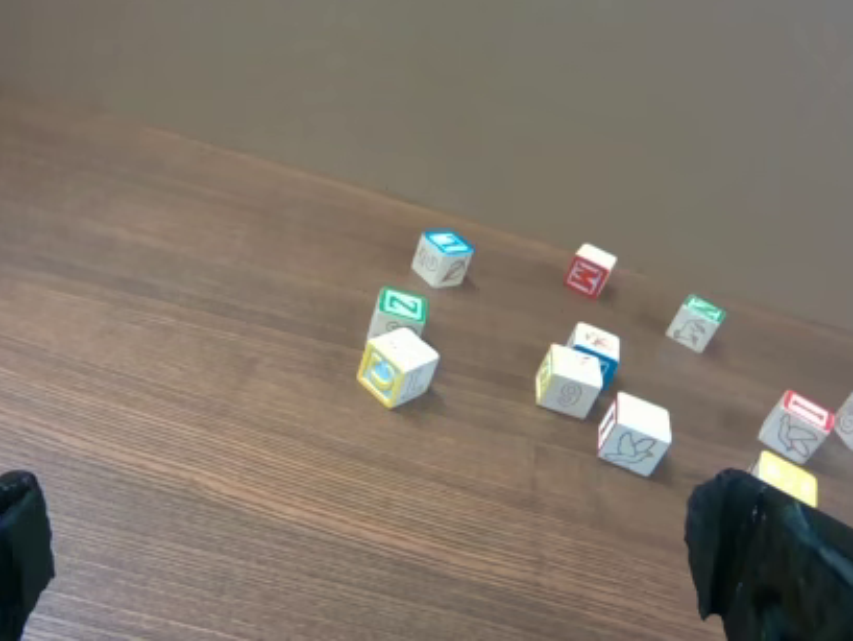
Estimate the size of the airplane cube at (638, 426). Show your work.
Actual size ≈ 3.9 cm
Opposite edges: (621, 467), (648, 403)
Apparent size = sqrt((648 - 621)^2 + (467 - 403)^2) = 69 px
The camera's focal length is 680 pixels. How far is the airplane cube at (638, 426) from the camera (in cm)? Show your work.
Distance from the camera = focal length * actual size / apparent size = 680 * 3.9 / 69 = 38.4 cm
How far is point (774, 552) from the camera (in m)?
0.081
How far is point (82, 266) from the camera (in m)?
0.419
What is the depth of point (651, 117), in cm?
57.0
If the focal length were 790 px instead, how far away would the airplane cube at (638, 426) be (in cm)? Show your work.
Distance from the camera = focal length * actual size / apparent size = 790 * 3.9 / 69 = 44.7 cm
